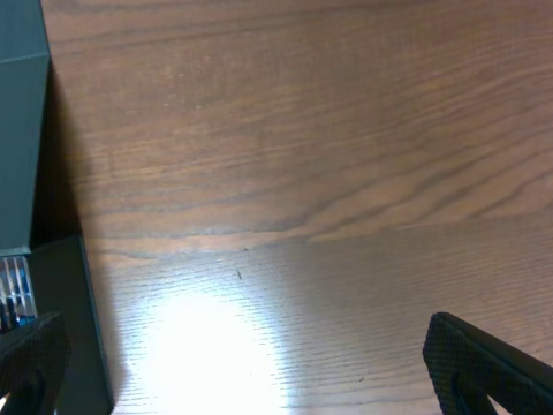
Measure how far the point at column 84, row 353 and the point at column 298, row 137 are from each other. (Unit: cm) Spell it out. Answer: twenty-seven centimetres
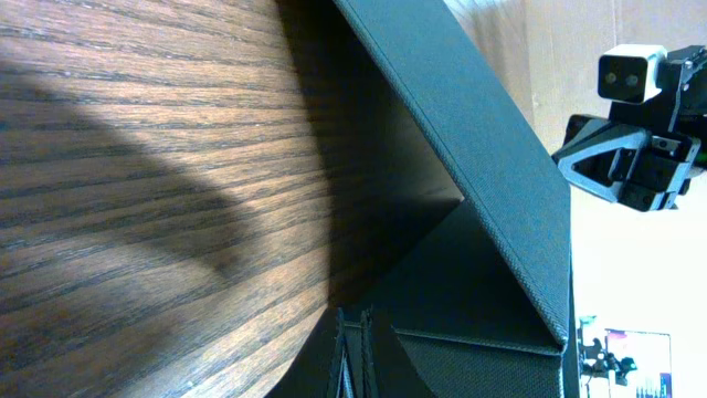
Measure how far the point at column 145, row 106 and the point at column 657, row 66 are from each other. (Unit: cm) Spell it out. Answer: thirty-six centimetres
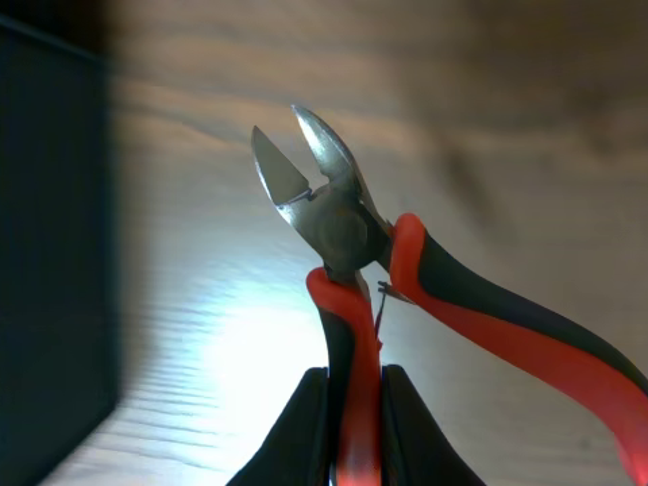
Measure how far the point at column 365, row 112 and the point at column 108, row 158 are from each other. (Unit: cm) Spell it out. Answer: thirteen centimetres
